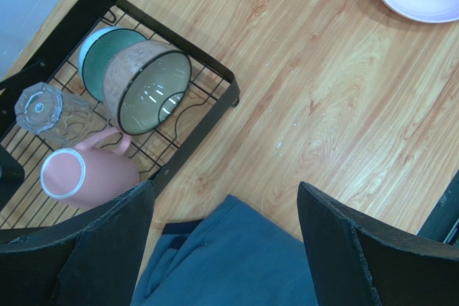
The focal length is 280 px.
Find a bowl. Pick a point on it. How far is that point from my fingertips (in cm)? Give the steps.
Where the fingertips would meet: pixel (225, 190), depth ~ 14.9 cm
Bowl: pixel (112, 38), depth ~ 35.8 cm
Forward = object depth - fingertip depth = 35.8 - 14.9 = 20.9 cm
Right of the fingertips ~ -14.9 cm
Down from the fingertips ~ -17.2 cm
Straight-line distance = sqrt(forward**2 + right**2 + down**2) = sqrt(20.9**2 + (-14.9)**2 + (-17.2)**2) = 30.9 cm
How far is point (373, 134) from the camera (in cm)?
38.2
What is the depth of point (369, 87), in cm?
39.3
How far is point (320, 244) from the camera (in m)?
0.111
